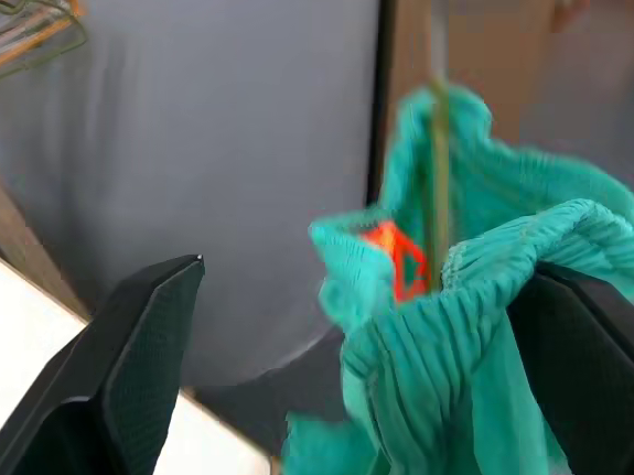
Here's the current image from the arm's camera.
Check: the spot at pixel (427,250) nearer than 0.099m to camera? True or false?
false

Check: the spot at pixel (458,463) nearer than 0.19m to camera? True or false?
true

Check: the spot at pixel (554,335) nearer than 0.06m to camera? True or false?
false

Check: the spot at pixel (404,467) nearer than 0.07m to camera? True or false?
false

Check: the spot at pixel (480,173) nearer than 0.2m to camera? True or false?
true

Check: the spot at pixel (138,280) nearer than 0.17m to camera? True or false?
true

